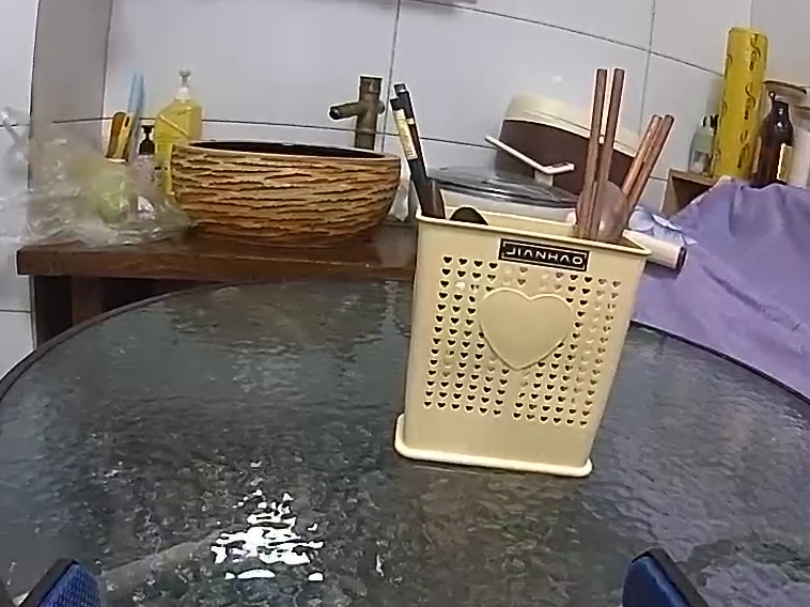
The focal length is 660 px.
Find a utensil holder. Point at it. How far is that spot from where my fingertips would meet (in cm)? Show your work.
Where the fingertips would meet: pixel (361, 541), depth ≈ 13.1 cm
Utensil holder: pixel (522, 310), depth ≈ 37.8 cm
Ahead = object depth − fingertip depth = 37.8 − 13.1 = 24.7 cm
Right of the fingertips ≈ 9.4 cm
Down from the fingertips ≈ -7.0 cm
Total distance = √(ahead² + right² + down²) = √(24.7² + 9.4² + (-7.0)²) = 27.3 cm
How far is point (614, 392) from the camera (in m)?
0.574
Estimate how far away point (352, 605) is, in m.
0.290
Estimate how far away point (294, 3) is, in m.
1.182
